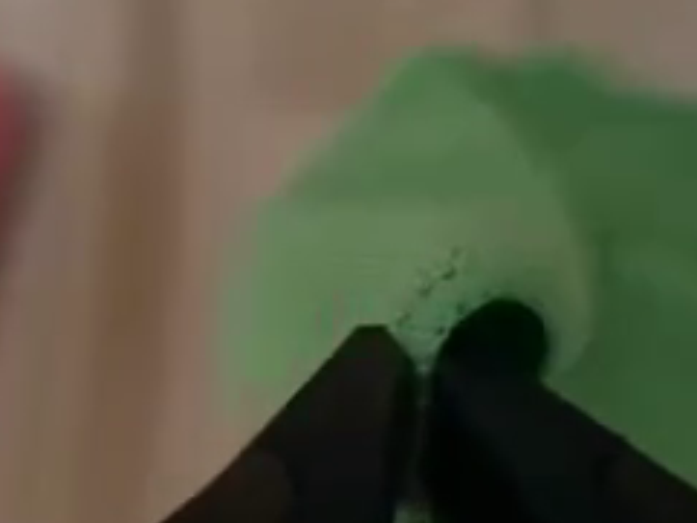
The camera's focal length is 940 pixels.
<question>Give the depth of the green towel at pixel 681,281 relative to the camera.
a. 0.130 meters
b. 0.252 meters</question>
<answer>b</answer>
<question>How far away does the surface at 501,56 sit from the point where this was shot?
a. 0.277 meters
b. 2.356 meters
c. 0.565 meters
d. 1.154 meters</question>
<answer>a</answer>
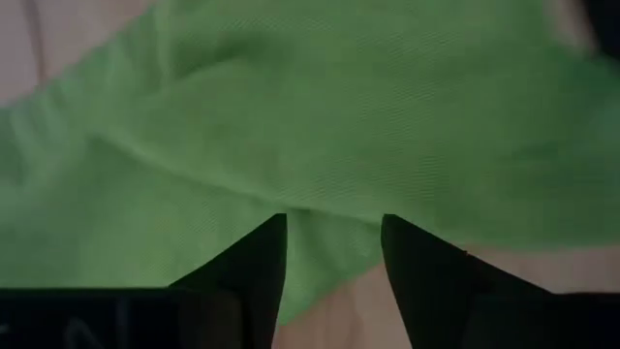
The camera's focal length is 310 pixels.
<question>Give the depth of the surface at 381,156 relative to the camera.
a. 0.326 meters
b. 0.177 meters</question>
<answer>b</answer>
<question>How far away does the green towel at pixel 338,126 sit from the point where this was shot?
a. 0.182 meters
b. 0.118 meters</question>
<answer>a</answer>
